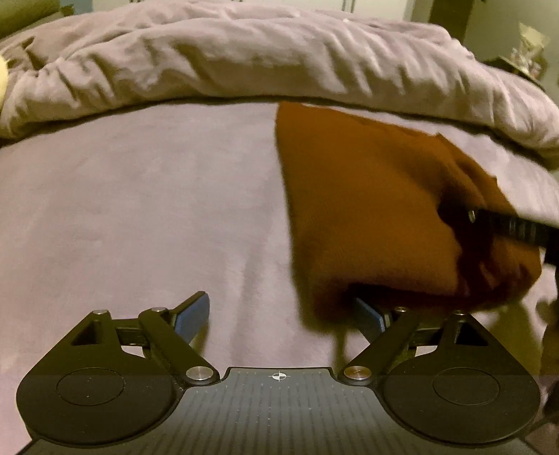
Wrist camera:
Give me the depth of the mauve bedsheet near (134, 209). Measure in cm.
Answer: 22.7
How much more depth does the spot at (314, 7) have than the spot at (127, 209) in cm?
Answer: 117.0
Range to the rumpled duvet near (242, 66) in cm?
Answer: 33.5
Estimate the distance from the camera to the spot at (280, 22). Measure in cm.
Answer: 33.3
